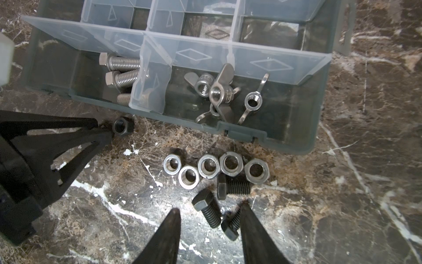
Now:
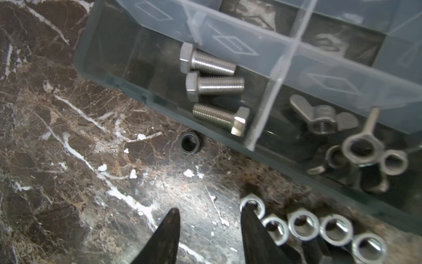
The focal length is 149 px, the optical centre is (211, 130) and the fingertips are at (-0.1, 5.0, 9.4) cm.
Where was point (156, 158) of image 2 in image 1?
[102, 146]
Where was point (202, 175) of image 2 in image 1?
[137, 151]
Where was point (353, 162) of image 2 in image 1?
[215, 105]
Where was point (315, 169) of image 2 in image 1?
[199, 117]
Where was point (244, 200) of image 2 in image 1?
[165, 160]
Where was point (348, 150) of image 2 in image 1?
[211, 98]
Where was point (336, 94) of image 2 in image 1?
[203, 63]
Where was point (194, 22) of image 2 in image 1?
[99, 37]
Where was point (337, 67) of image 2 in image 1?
[180, 42]
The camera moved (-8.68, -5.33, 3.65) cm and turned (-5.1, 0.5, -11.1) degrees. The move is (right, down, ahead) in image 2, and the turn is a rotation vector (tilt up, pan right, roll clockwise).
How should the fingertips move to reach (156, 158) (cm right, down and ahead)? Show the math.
Same point in image 1: (102, 146)
Lens distortion: small
Corrected for the turn = (102, 146) rotated by (5.1, -0.5, 11.1) degrees = (100, 111)
Parallax in x = 100 − 156 = -56 px
Pixels from centre = 100 − 211 = -111 px
Depth = (focal length × move right − pixels from centre × move ahead) / parallax = (149 × (-8.68) − (-111) × 3.65) / (-56) = (-1293.32 − (-405.15)) / (-56) = -888.17 / (-56) = 15.9 cm
Right of the camera ≈ -5.8 cm
Down from the camera ≈ 2.7 cm
Offset = (right, down, depth) − fingertips = (-5.8, 2.7, 15.9) − (-0.1, 5.0, 9.4) = (-5.7, -2.3, 6.5) cm
Would closing now pinch that exact spot? no
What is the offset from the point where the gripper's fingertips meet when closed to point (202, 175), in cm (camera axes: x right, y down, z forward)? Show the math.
Same point in image 1: (137, 151)
Lens distortion: small
Corrected for the turn = (137, 151) rotated by (5.1, -0.5, 11.1) degrees = (134, 123)
Parallax in x = 134 − 202 = -68 px
Pixels from centre = 134 − 211 = -77 px
Depth = (focal length × move right − pixels from centre × move ahead) / parallax = (149 × (-8.68) − (-77) × 3.65) / (-68) = (-1293.32 − (-281.05)) / (-68) = -1012.27 / (-68) = 14.9 cm
Right of the camera ≈ -0.9 cm
Down from the camera ≈ 4.2 cm
Offset = (right, down, depth) − fingertips = (-0.9, 4.2, 14.9) − (-0.1, 5.0, 9.4) = (-0.8, -0.8, 5.5) cm
Would closing now pinch that exact spot? no
